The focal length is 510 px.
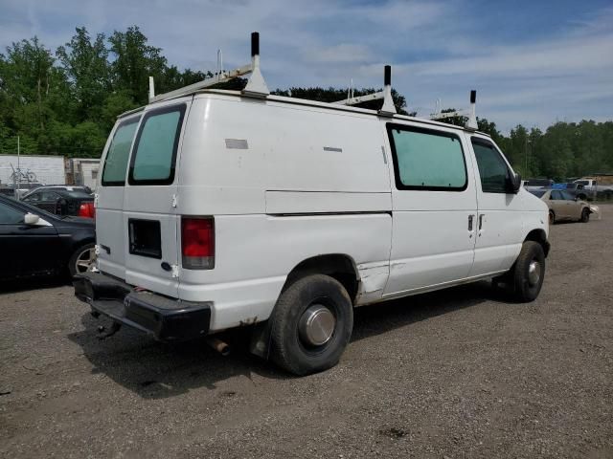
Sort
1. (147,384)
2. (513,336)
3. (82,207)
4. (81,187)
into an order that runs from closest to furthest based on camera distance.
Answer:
(147,384), (513,336), (82,207), (81,187)

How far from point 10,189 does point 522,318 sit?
26.7 m

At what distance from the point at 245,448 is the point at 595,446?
2191mm

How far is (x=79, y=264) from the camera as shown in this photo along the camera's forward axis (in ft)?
24.6

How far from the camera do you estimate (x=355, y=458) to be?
3018mm

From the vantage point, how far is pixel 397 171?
4816 mm

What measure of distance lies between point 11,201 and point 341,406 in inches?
237

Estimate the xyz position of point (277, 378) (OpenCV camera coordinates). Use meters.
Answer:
(-0.24, 1.22, 4.19)

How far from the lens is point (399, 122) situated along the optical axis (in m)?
5.02

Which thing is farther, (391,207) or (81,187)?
(81,187)

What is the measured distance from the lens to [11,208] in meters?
7.23

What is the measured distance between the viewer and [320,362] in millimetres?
4250

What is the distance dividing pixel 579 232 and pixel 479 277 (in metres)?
13.4

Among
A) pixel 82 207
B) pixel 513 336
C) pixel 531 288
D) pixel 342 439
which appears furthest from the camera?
pixel 82 207

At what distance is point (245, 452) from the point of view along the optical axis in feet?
10.1

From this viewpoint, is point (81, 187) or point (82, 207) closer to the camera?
point (82, 207)

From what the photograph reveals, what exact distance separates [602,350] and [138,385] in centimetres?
432

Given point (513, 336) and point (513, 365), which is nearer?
point (513, 365)

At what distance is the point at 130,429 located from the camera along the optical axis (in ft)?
10.9

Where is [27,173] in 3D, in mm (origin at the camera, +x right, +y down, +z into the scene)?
(-16903, -3392, 30906)

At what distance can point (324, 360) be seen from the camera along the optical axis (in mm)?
4277

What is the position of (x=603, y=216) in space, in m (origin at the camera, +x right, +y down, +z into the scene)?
(15.71, -0.68, 26.97)

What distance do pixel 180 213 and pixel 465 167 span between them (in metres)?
3.47
